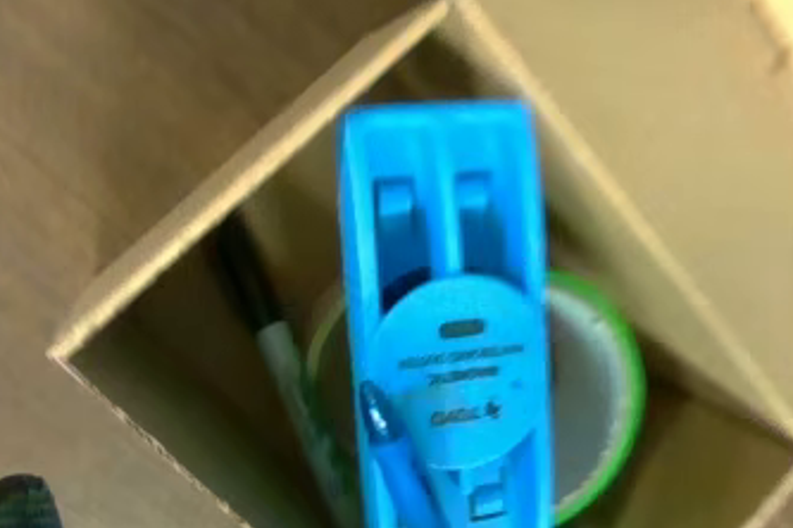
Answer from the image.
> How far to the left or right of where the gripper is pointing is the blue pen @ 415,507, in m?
0.008 m to the left.
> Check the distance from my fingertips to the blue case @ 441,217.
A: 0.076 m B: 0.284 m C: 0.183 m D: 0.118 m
D: 0.118 m
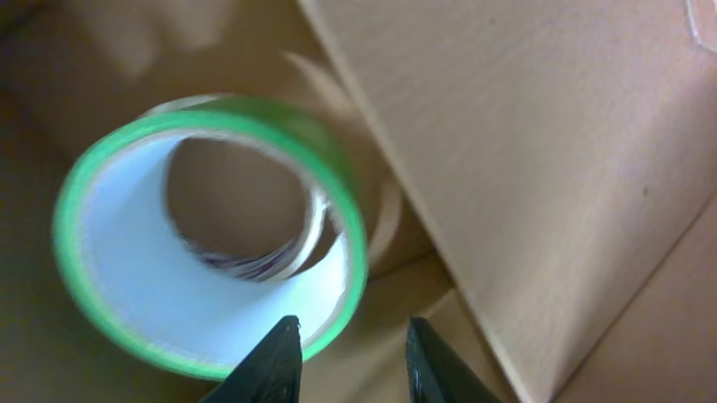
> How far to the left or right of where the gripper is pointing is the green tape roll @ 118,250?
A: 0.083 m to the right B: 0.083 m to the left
B: 0.083 m to the left
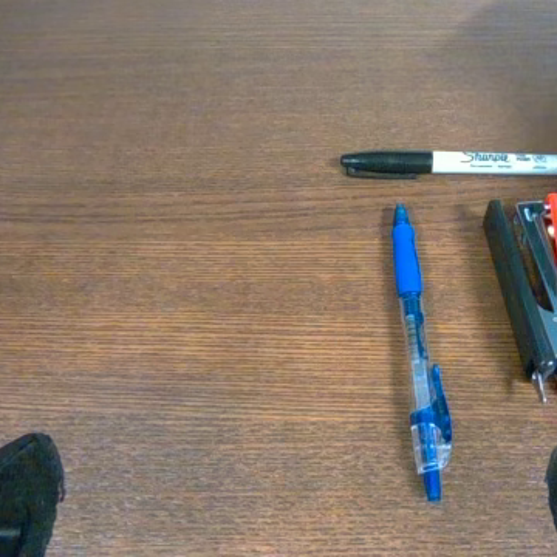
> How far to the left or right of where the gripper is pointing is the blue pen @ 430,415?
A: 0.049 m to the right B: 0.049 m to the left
A: 0.049 m to the right
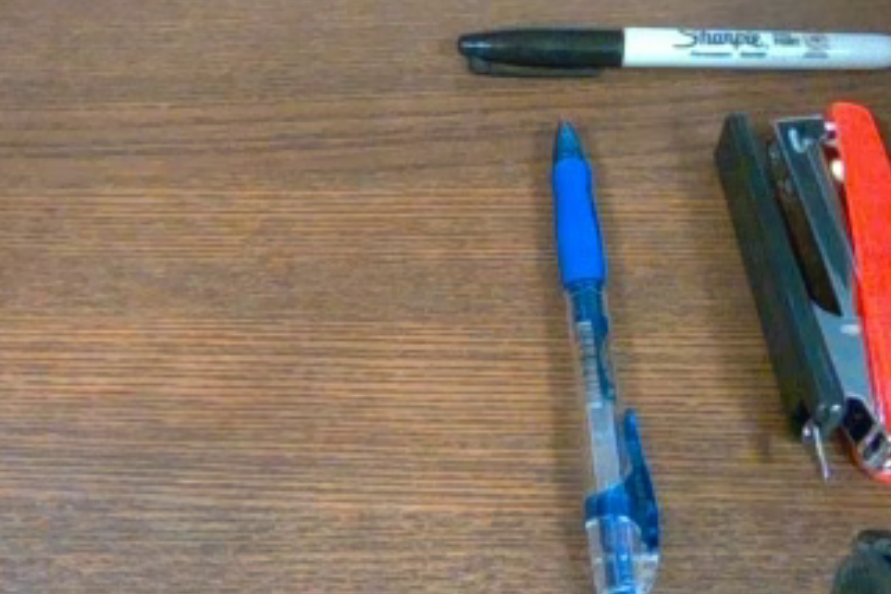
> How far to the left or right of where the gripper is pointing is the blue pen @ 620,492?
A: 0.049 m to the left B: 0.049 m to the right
B: 0.049 m to the right
